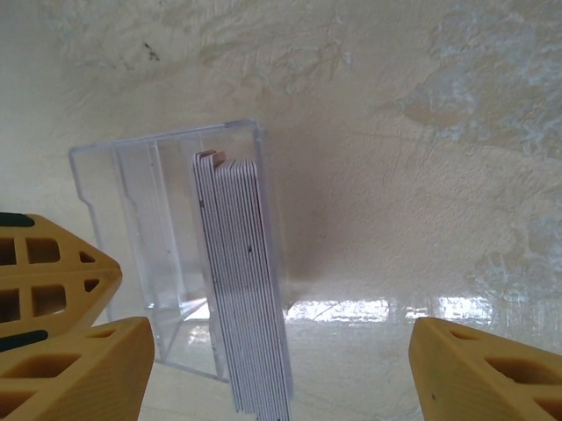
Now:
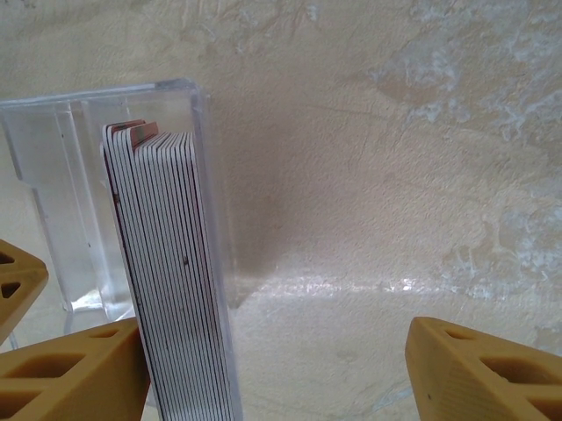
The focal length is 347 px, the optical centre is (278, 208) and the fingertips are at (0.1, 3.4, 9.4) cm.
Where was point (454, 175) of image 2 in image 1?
[480, 187]
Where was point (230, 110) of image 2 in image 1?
[281, 138]
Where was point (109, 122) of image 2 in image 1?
[194, 151]
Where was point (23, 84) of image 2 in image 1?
[122, 126]
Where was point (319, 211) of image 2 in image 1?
[358, 222]
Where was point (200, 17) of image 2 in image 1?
[257, 67]
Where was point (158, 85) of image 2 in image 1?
[227, 124]
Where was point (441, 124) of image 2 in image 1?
[464, 142]
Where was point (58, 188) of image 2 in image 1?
[148, 205]
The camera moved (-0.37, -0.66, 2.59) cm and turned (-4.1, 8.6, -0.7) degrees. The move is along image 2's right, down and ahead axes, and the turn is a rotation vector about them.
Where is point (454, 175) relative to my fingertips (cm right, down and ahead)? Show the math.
In image 1: (480, 187)
Lens distortion: small
With the camera's turn undone = (480, 187) rotated by (4.1, -8.6, 0.7) degrees = (417, 166)
Shift in x = 417 - 454 = -37 px
Pixels from centre = 417 - 278 = 139 px
Depth = (focal length * move right - pixels from centre * move ahead) / shift = (347 * (-0.37) - 139 * 2.59) / (-37) = (-128.39 - 360.01) / (-37) = -488.4 / (-37) = 13.2 cm
Right of the camera = (x - centre x) * depth / focal length = (454 - 278) * 13.2 / 347 = 6.7 cm
Down from the camera = (y - centre y) * depth / focal length = (175 - 208) * 13.2 / 347 = -1.3 cm
Offset = (right, down, depth) - fingertips = (6.7, -1.3, 13.2) - (0.1, 3.4, 9.4) = (6.6, -4.7, 3.8) cm
Between the fingers? no
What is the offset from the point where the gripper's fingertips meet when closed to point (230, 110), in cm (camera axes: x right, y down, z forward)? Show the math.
In image 1: (281, 138)
Lens distortion: small
With the camera's turn undone = (281, 138) rotated by (4.1, -8.6, 0.7) degrees = (229, 111)
Shift in x = 229 - 230 = -1 px, too small to triangulate
Depth ~ 14.1 cm
Right of the camera = (x - centre x) * depth / focal length = (230 - 278) * 14.1 / 347 = -2.0 cm
Down from the camera = (y - centre y) * depth / focal length = (110 - 208) * 14.1 / 347 = -4.0 cm
Offset = (right, down, depth) - fingertips = (-2.0, -4.0, 14.1) - (0.1, 3.4, 9.4) = (-2.1, -7.4, 4.7) cm
Between the fingers? no
